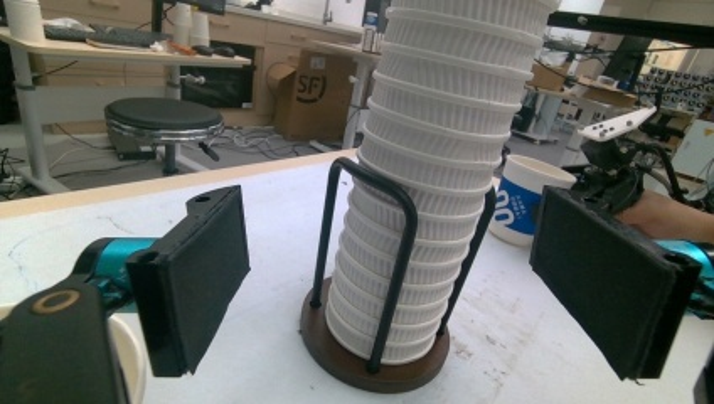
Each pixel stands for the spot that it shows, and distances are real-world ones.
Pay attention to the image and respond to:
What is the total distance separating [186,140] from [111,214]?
2.448ft

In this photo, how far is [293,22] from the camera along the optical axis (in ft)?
9.036

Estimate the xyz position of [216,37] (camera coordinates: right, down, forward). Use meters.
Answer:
(-0.940, -1.093, 2.424)

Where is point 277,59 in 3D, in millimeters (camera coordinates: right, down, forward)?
(-613, -1084, 2783)

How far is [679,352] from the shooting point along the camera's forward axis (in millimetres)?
311

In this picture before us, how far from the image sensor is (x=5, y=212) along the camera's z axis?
315mm

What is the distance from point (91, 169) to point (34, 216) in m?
1.764

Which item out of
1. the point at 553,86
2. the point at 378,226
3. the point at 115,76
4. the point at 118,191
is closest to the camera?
the point at 378,226

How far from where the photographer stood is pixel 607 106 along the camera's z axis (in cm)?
217.7

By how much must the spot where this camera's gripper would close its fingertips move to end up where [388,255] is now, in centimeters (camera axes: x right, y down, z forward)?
(0.7, 2.1, 8.2)

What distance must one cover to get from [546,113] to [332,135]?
99.98 inches

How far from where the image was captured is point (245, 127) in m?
2.833

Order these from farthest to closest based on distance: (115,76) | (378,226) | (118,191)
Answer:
(115,76) → (118,191) → (378,226)

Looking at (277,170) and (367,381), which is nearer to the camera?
(367,381)

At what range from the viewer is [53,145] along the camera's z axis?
1.908m

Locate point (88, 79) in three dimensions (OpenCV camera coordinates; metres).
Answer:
(-1.280, -0.580, 1.724)

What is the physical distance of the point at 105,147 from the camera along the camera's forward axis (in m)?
2.008

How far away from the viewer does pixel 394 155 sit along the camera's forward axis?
179 millimetres

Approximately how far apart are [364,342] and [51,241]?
0.868 ft

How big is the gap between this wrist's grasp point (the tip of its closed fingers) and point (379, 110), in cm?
8.5

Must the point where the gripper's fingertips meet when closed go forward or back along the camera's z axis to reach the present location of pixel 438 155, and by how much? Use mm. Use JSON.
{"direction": "forward", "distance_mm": 57}

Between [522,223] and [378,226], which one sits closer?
[378,226]

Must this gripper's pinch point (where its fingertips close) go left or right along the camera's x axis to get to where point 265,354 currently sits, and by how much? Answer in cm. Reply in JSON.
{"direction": "left", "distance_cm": 6.8}

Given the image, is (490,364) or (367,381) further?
(490,364)

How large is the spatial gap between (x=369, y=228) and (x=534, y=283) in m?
0.250

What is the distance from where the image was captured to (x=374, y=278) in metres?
0.204

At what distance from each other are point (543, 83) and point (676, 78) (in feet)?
10.827
